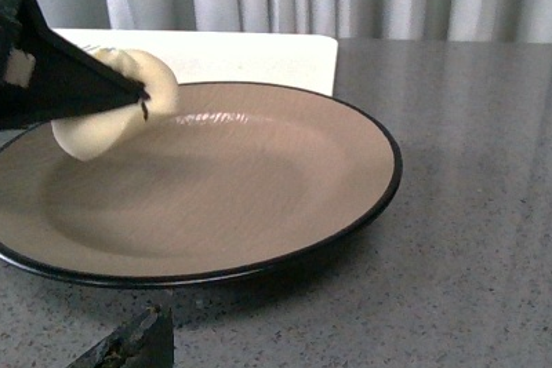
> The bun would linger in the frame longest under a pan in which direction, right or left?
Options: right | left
left
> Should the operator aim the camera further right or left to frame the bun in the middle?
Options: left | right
left
